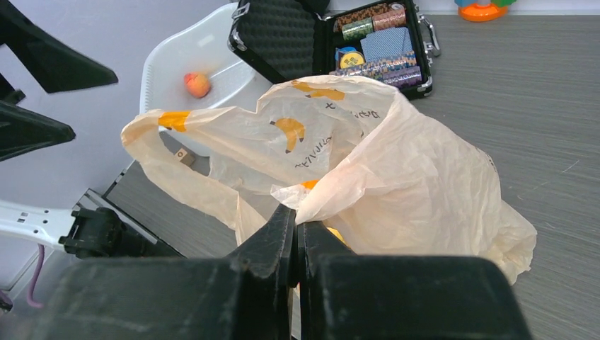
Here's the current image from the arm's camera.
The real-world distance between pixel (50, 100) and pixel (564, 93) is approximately 101.4cm.
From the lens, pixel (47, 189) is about 74.0cm away.
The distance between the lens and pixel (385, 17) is 66.1cm.
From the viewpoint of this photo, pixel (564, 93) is 47.7cm away.
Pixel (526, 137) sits 46.4cm from the camera.
